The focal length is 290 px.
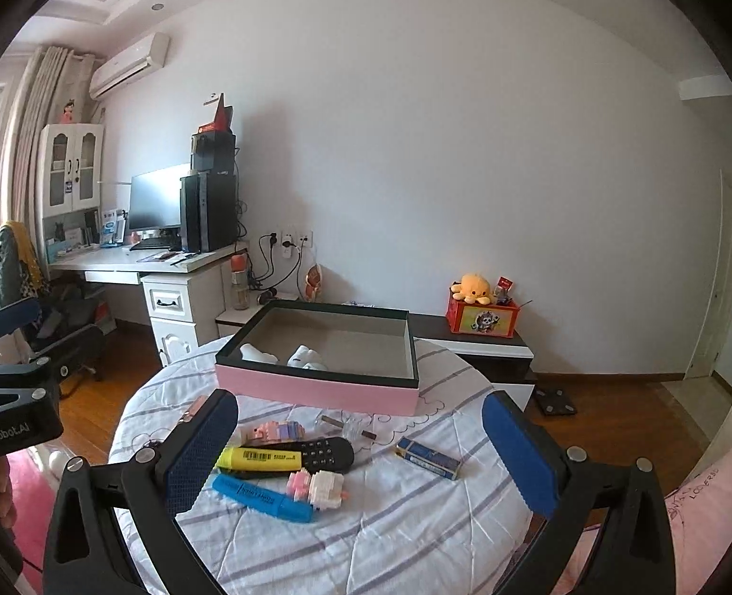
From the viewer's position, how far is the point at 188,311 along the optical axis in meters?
1.043

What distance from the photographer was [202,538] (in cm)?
15.9

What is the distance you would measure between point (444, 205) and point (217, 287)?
1132 millimetres

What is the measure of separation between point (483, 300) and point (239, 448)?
119.7 cm

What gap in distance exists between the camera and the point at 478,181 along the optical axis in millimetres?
1285

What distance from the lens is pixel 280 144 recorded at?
4.293 ft

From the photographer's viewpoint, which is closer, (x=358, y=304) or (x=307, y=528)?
(x=307, y=528)

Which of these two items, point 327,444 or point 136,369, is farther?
point 136,369

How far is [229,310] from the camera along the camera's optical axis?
51.07 inches

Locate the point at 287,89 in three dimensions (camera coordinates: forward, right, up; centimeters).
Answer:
(121.2, -39.9, 109.6)

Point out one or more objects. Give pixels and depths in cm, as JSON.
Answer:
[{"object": "pink box", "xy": [317, 393], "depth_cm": 35.8}, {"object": "round desk", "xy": [387, 545], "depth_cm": 18.4}]

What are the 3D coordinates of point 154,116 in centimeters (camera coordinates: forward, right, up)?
(127.5, -137.4, 122.3)

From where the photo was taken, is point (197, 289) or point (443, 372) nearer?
point (443, 372)

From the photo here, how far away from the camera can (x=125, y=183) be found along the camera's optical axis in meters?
1.423

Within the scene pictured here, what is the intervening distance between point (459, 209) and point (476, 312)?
1.643 feet

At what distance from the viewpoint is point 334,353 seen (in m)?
0.494

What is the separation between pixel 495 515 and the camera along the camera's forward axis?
0.207m

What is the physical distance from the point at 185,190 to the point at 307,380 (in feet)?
3.869
